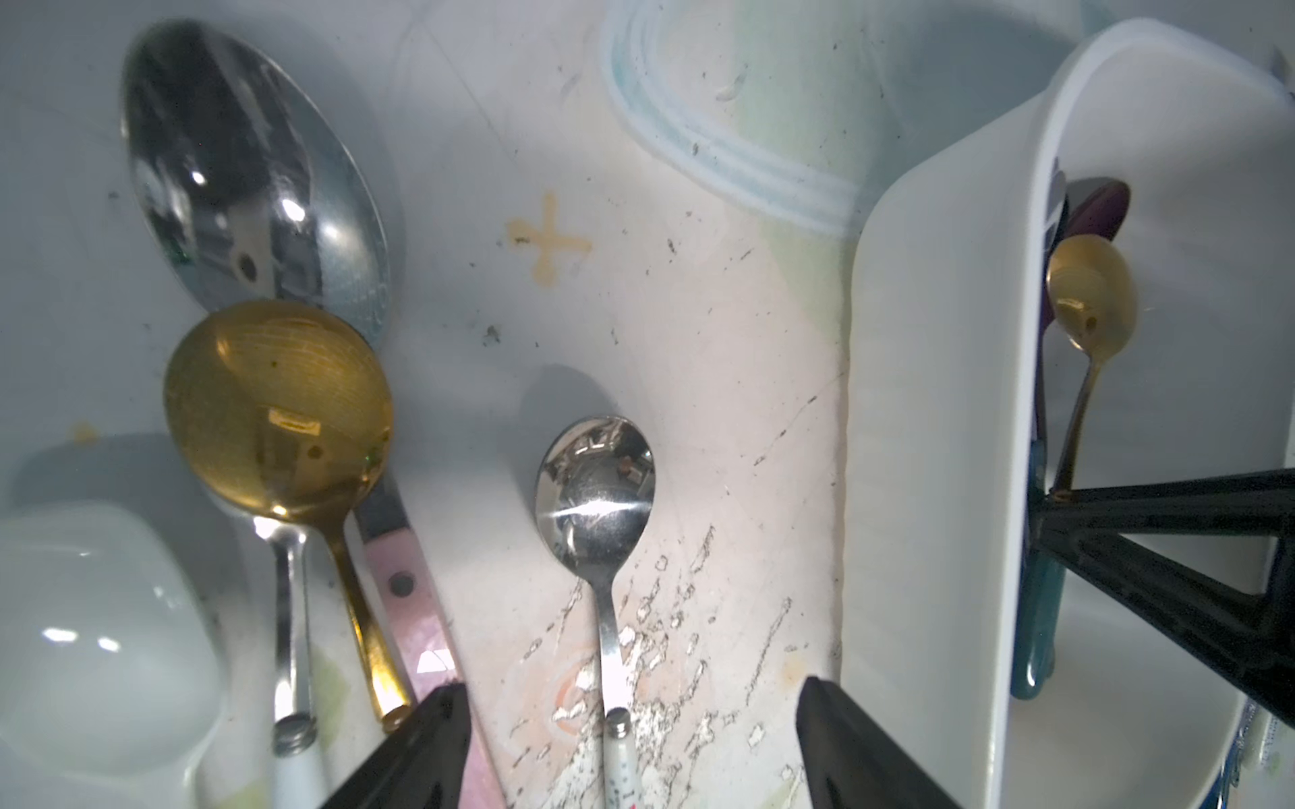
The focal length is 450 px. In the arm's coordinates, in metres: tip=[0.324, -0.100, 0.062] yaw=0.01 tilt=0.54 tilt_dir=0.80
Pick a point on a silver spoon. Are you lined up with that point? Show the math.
Silver spoon: pixel (595, 487)
Spot straight below the gripper: (574, 580)
Offset right in the picture ≈ 0.000 m
Offset up in the picture ≈ 0.032 m
Picture right, in the arm's axes = (cos(yaw), sin(yaw)) = (cos(0.01), sin(0.01)) = (1.000, 0.010)
Picture up, in the arm's axes = (-sin(yaw), cos(yaw)) = (-0.010, 1.000)
Move = offset right × picture right + offset up × picture up = 0.000 × (1.000, 0.010) + 0.032 × (-0.010, 1.000) = (0.000, 0.032) m
Target = tip + move = (0.324, -0.100) + (0.000, 0.032) = (0.324, -0.068) m
Distance to move = √(0.000² + 0.032²) = 0.032 m
Lined up (within 0.02 m)? 0.032 ≥ 0.02, so no
